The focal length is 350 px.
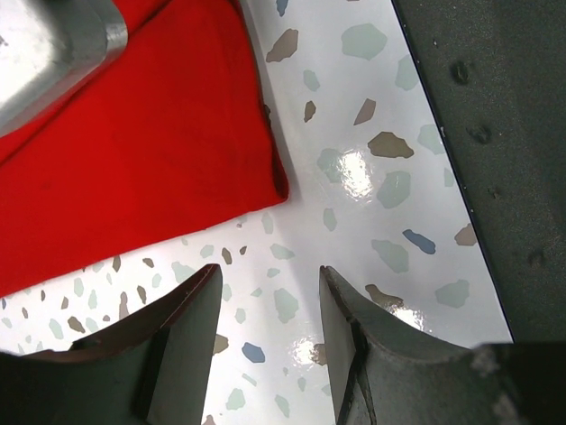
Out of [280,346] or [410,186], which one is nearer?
[410,186]

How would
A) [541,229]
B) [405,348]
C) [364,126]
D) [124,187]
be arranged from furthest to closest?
1. [124,187]
2. [364,126]
3. [541,229]
4. [405,348]

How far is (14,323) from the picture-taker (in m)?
0.320

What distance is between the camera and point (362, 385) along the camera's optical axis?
0.068 metres

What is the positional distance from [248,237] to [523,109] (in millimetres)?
143

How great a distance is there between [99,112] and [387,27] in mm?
188

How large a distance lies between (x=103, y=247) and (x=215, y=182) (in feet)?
0.361

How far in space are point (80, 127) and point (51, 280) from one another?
131 mm

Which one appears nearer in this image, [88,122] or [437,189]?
[437,189]

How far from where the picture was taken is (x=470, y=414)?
36 mm

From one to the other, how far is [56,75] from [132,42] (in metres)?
0.179

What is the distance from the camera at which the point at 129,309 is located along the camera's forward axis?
252mm

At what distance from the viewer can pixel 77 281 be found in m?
0.273

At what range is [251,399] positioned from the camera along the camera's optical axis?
214mm

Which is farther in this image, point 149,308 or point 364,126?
point 364,126

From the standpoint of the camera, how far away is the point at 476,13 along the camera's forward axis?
0.137 meters

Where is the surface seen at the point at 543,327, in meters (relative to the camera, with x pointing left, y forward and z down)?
(-0.108, 0.142, 0.047)

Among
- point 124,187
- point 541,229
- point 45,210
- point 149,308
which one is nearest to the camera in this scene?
point 149,308

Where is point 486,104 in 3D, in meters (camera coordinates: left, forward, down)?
(-0.083, 0.140, -0.044)

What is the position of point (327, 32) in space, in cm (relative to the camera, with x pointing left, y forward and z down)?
(-2.1, 16.7, -8.6)

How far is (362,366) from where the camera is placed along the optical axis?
69mm

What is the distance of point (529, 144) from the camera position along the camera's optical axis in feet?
0.442

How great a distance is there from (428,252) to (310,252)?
58mm
